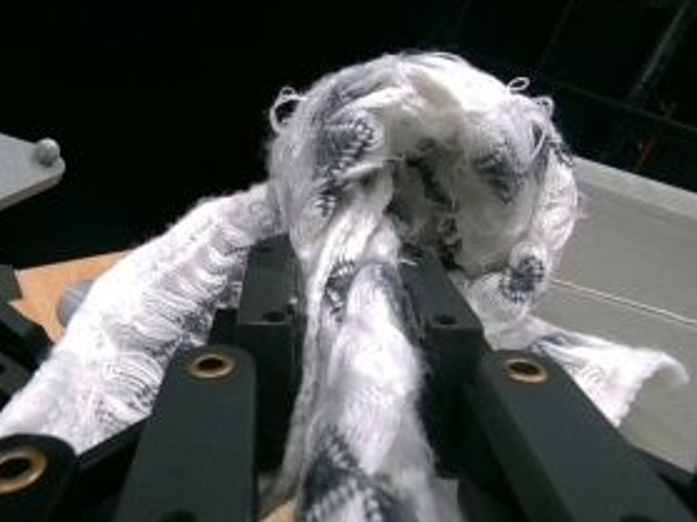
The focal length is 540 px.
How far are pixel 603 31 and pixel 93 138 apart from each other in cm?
127.0

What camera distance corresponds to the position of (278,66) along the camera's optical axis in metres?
1.24

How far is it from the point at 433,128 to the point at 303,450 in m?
0.06

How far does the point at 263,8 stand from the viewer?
1.14m

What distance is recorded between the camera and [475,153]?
10.3 centimetres

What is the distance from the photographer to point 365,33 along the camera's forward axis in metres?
1.40

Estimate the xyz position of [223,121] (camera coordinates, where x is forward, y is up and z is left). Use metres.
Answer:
(1.206, 0.317, 0.284)

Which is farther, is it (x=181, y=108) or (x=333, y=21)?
(x=333, y=21)

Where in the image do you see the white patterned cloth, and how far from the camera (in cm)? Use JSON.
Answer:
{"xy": [413, 163], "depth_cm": 11.1}

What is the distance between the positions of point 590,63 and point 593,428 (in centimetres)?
164.9

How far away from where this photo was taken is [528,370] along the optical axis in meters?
0.08

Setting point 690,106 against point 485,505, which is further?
point 690,106

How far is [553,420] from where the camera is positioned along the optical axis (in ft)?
0.22

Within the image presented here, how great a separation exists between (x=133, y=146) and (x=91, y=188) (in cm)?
12.2

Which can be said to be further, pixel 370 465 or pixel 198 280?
pixel 198 280

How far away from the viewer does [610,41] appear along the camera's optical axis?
1499 mm

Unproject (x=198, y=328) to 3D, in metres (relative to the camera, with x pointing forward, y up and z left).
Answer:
(0.110, -0.014, 0.031)

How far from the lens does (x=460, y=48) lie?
4.790 ft
